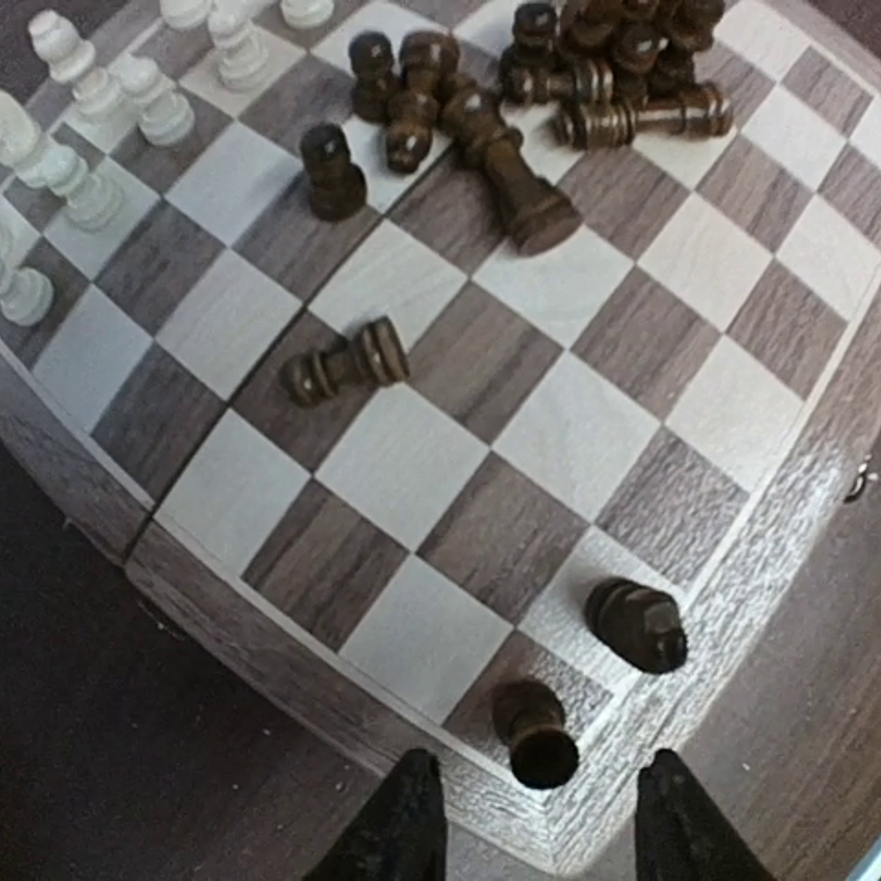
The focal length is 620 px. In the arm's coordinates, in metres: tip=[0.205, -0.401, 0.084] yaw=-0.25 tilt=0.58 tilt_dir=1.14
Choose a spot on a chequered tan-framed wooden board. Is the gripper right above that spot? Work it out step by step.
Chequered tan-framed wooden board: at (646, 402)
Where the gripper would land: (529, 745)
Error right in the picture ≈ 0.031 m
Error up in the picture ≈ 0.075 m
Picture right, in the arm's axes = (cos(yaw), sin(yaw)) = (cos(-0.25), sin(-0.25)) = (0.969, -0.247)
Picture up, in the arm's axes = (-sin(yaw), cos(yaw)) = (0.247, 0.969)
Move = error right × picture right + error up × picture up = 0.031 × (0.969, -0.247) + 0.075 × (0.247, 0.969) = (0.049, 0.065) m
Goal = tip + move = (0.205, -0.401) + (0.049, 0.065) = (0.254, -0.336) m
Distance to move = √(0.049² + 0.065²) = 0.081 m
Lined up (within 0.02 m)? 0.081 ≥ 0.02, so no
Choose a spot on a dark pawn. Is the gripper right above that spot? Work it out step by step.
Dark pawn: at (336, 178)
Where the gripper would land: (529, 745)
Error right in the picture ≈ -0.045 m
Error up in the picture ≈ 0.122 m
Picture right, in the arm's axes = (cos(yaw), sin(yaw)) = (cos(-0.25), sin(-0.25)) = (0.969, -0.247)
Picture up, in the arm's axes = (-sin(yaw), cos(yaw)) = (0.247, 0.969)
Move = error right × picture right + error up × picture up = -0.045 × (0.969, -0.247) + 0.122 × (0.247, 0.969) = (-0.013, 0.129) m
Goal = tip + move = (0.205, -0.401) + (-0.013, 0.129) = (0.192, -0.272) m
Distance to move = √((-0.013)² + 0.129²) = 0.130 m
Lined up (within 0.02 m)? 0.130 ≥ 0.02, so no
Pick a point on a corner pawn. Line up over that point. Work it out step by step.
Corner pawn: at (22, 292)
Where the gripper would land: (529, 745)
Error right in the picture ≈ -0.136 m
Error up in the picture ≈ 0.100 m
Picture right, in the arm's axes = (cos(yaw), sin(yaw)) = (cos(-0.25), sin(-0.25)) = (0.969, -0.247)
Picture up, in the arm's axes = (-sin(yaw), cos(yaw)) = (0.247, 0.969)
Move = error right × picture right + error up × picture up = -0.136 × (0.969, -0.247) + 0.100 × (0.247, 0.969) = (-0.107, 0.130) m
Goal = tip + move = (0.205, -0.401) + (-0.107, 0.130) = (0.098, -0.271) m
Distance to move = √((-0.107)² + 0.130²) = 0.168 m
Already lined up (within 0.02 m)? 0.168 ≥ 0.02, so no
